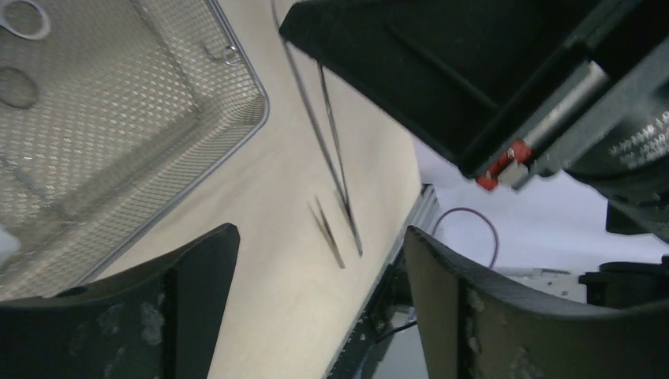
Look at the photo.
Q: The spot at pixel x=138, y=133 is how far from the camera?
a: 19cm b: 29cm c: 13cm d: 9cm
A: b
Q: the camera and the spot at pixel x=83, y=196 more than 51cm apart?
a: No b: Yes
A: a
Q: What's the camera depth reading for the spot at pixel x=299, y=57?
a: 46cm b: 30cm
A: a
